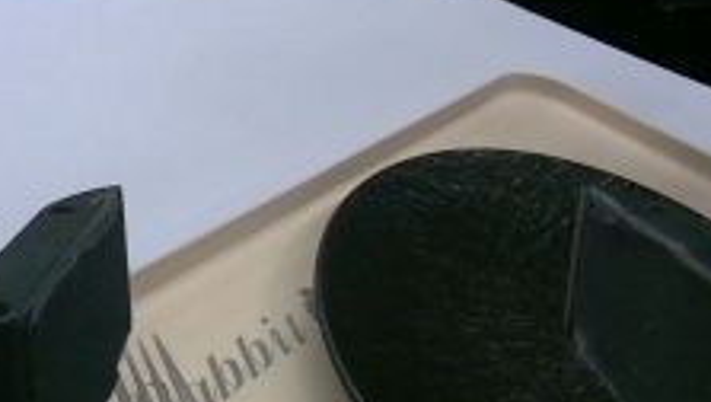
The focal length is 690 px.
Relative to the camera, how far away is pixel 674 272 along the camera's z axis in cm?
8.2

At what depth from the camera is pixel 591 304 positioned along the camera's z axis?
0.327 ft

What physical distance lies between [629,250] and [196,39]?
0.377 metres

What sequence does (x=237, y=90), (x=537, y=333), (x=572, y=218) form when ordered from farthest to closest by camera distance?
(x=237, y=90) > (x=572, y=218) > (x=537, y=333)

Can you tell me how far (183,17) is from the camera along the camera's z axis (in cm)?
44.9

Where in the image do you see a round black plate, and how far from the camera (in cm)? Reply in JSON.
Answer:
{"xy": [479, 291], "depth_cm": 28.4}

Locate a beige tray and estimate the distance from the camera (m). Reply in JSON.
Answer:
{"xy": [578, 110], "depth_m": 0.435}

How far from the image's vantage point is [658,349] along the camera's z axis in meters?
0.085

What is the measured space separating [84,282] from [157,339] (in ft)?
0.564

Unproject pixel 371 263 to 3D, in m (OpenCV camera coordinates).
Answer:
(0.005, 0.024, 0.270)

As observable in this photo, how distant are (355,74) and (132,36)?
0.460ft

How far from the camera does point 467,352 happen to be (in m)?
0.256

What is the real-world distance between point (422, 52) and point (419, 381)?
29.3 cm

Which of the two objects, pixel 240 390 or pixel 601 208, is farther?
pixel 240 390

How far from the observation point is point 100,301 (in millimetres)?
84

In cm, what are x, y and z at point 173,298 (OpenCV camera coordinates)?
(-6.9, 3.7, 25.8)

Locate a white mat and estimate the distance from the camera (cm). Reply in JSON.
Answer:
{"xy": [100, 59], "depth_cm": 38.4}

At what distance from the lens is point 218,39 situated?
433 millimetres

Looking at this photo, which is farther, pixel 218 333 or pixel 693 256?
pixel 218 333

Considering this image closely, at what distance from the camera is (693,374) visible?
79 millimetres
